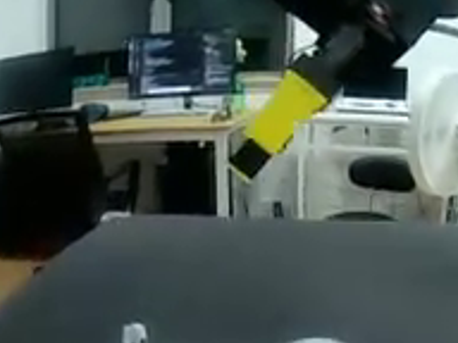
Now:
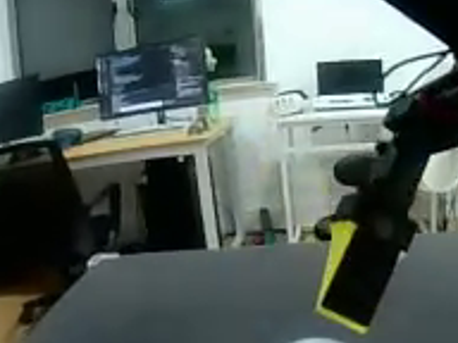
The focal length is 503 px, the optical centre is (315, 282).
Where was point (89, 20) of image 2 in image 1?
[127, 1]
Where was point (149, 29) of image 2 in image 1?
[184, 16]
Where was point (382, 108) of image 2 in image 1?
[403, 115]
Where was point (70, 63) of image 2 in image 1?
[104, 40]
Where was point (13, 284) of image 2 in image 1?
[25, 250]
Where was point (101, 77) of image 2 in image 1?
[133, 57]
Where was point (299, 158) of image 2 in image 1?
[317, 155]
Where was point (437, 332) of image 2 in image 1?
[404, 299]
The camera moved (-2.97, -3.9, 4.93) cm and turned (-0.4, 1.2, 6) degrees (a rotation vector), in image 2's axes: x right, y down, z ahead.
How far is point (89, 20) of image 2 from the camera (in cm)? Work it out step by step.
Match in image 1: (127, 1)
Lens distortion: too large to triangulate
Depth: about 255.0 cm
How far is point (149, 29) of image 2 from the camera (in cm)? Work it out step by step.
Match in image 1: (184, 16)
Lens distortion: too large to triangulate
Depth: about 259.1 cm
